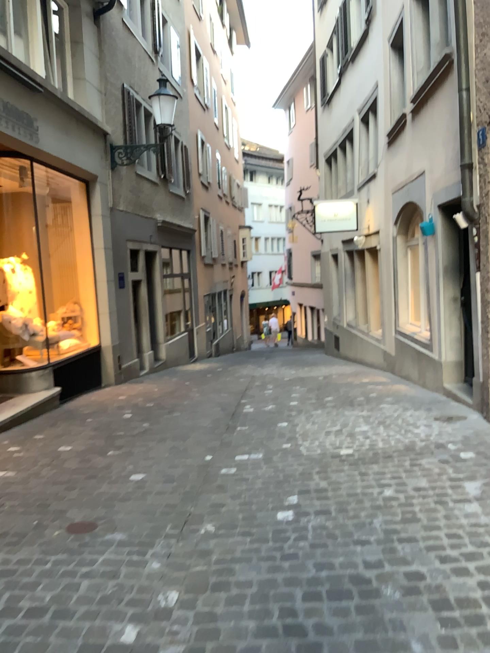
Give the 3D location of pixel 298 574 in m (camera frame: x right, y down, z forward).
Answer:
(0.25, 1.17, 2.49)

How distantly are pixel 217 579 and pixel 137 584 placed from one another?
0.36 m

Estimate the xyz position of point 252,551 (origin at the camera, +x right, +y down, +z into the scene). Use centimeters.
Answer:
(4, 117, 275)

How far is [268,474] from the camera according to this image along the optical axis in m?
3.92

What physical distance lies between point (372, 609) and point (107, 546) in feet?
4.64

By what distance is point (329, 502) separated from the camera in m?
3.30

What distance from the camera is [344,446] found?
14.5 feet

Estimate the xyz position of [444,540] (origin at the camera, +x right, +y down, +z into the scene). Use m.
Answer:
(1.00, 1.10, 2.71)

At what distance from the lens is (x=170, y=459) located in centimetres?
441

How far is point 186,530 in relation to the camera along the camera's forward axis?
3.04 metres

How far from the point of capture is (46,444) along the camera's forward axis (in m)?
4.91

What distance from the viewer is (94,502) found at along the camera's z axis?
348cm

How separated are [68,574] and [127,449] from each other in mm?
2148

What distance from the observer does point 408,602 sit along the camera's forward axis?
2.23 metres

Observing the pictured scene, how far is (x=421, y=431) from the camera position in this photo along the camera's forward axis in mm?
4621
